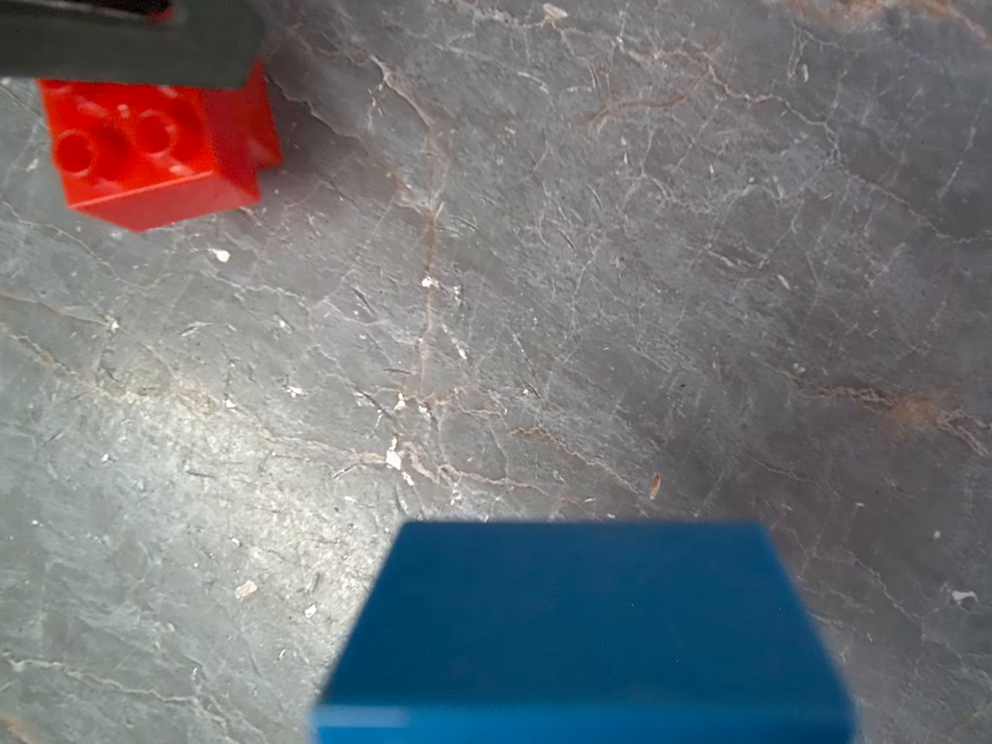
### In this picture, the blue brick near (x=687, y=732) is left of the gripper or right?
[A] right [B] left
A

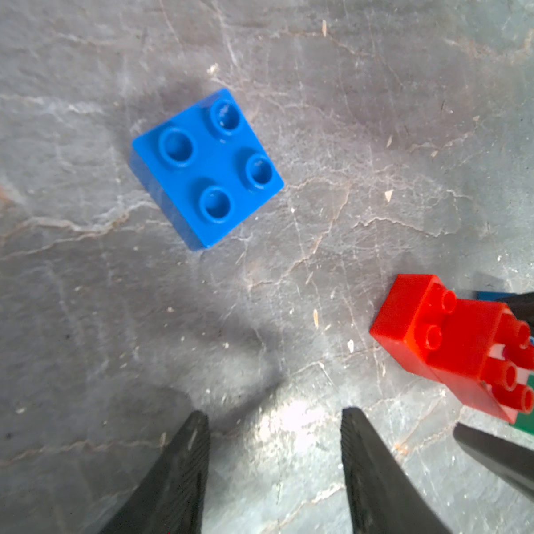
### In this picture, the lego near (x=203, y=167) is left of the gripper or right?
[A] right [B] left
B

